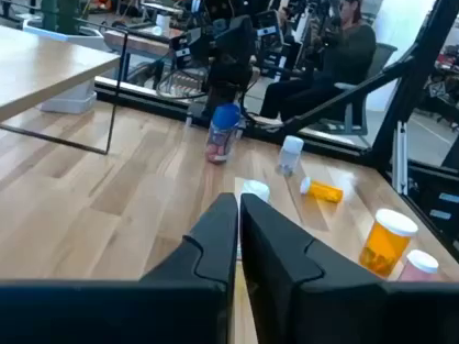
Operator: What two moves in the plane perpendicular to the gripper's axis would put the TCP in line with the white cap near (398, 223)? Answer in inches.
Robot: Right 8in, down 6in
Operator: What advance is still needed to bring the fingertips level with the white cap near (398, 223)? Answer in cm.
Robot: 25cm
